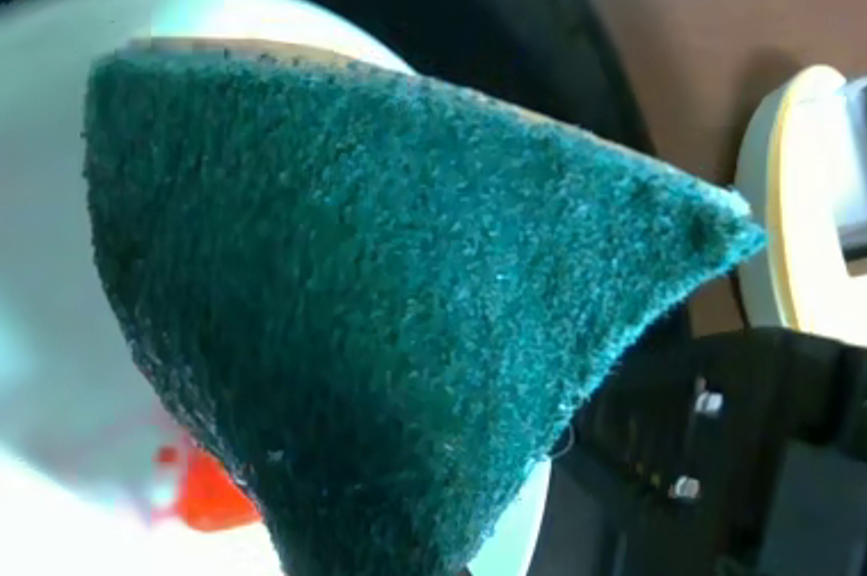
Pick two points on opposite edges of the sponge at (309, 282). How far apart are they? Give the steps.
True size ≈ 5.9 cm
Edge pixels: (84, 119), (548, 455)
Size in the image = √((548 - 84)² + (455 - 119)²) = 573 px
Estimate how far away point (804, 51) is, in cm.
44.2
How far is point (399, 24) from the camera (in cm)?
21.9
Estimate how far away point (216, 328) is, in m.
0.072
